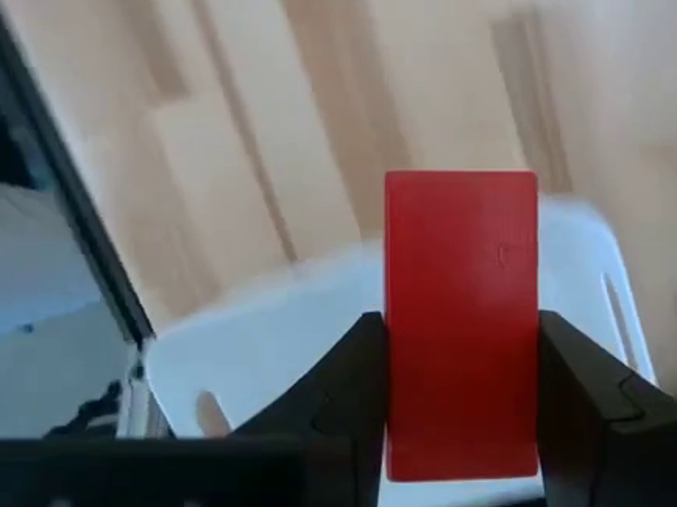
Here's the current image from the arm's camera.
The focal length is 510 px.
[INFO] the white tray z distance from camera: 0.217 m
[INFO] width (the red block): 0.029 m
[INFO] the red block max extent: 0.059 m
